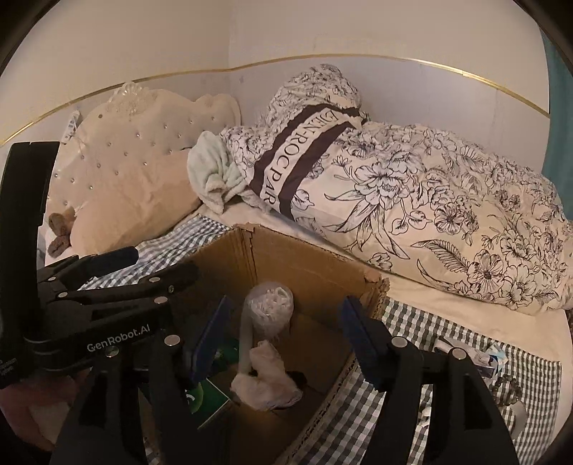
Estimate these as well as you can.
The additional distance from the camera to the spot at (289,167), beyond the spot at (424,239), is 0.11 meters.
The additional distance from the camera to the spot at (408,221), beyond the spot at (221,372), is 0.10 meters.
The additional distance from the camera to the spot at (177,243), beyond the spot at (317,324), is 0.19 meters.
Relative to the camera, the spot at (253,423) sits at a depth of 0.21 meters.
